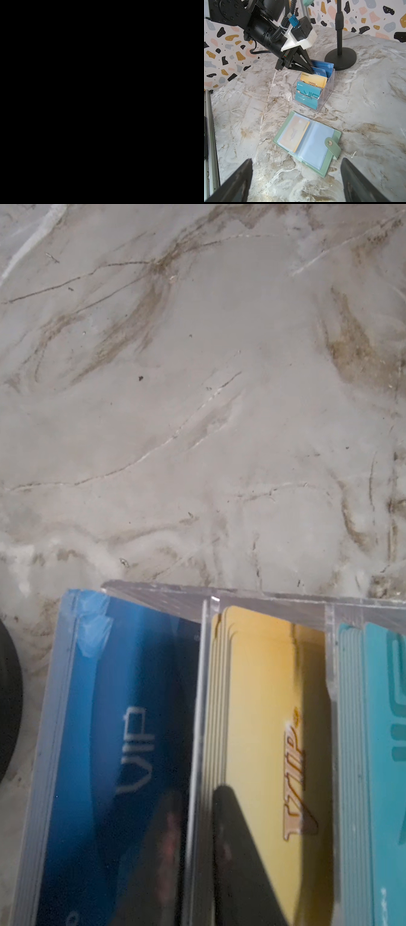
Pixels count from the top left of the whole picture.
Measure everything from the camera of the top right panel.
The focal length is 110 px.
Operator: Does the card holder located at (316, 145) appear on the right-hand side relative to the gripper?
Robot: yes
Operator: Quick check: fingertips to the card holder located at (316, 145), along the approach axis, how far? Measure in centimeters.
Robot: Roughly 13.6 cm ahead of the tips.
